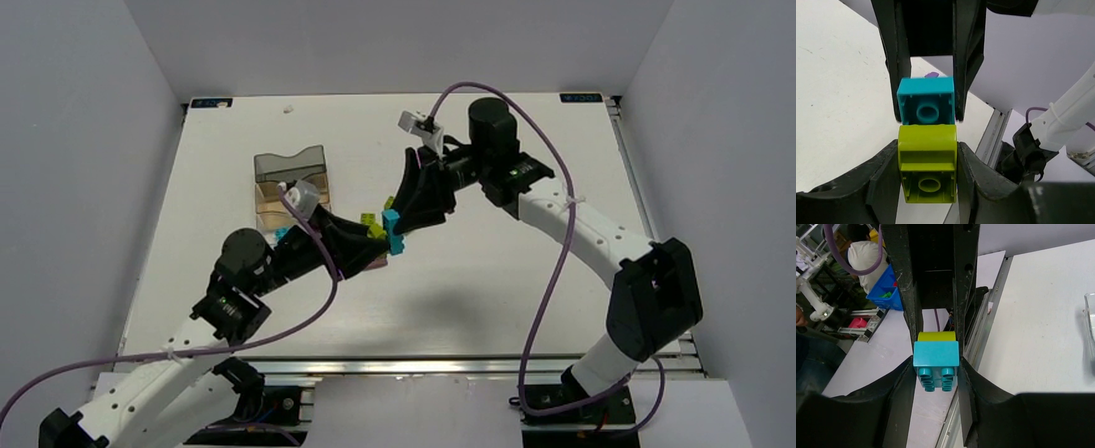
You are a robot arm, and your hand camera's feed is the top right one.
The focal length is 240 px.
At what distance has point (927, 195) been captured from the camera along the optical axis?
0.140 metres

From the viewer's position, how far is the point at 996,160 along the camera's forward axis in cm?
59.7

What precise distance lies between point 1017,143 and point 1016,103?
0.993 ft

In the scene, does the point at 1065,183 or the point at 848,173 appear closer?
the point at 1065,183

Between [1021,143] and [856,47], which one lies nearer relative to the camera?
[1021,143]

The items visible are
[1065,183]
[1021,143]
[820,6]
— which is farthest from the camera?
[820,6]

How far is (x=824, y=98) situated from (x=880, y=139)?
147 millimetres

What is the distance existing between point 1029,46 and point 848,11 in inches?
22.70

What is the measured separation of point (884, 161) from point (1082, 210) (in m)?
0.086

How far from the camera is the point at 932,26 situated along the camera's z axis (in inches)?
7.38

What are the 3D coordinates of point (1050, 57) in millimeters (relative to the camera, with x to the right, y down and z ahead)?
(303, -155, 693)

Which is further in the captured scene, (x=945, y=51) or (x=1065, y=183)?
(x=945, y=51)

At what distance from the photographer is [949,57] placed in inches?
31.30

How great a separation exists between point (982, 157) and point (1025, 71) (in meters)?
0.318

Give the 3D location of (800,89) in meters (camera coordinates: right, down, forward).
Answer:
(-0.297, -0.045, 0.472)

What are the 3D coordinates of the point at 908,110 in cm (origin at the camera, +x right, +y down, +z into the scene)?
(-2.2, -0.1, 13.9)

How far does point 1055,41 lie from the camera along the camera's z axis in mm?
669

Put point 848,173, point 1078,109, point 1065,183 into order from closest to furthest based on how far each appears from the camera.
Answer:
point 1065,183, point 848,173, point 1078,109

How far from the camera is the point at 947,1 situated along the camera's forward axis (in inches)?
6.85

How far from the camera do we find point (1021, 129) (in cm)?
51.8

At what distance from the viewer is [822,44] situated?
0.595 m

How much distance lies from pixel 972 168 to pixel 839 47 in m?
0.630

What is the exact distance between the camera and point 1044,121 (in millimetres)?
467
